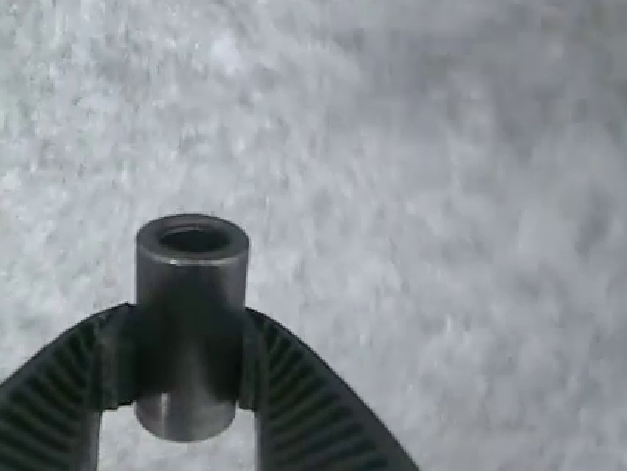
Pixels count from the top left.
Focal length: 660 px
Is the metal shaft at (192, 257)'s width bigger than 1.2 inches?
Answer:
No
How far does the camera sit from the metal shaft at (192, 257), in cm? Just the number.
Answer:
11.3
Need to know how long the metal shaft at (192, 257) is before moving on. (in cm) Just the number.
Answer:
4.2
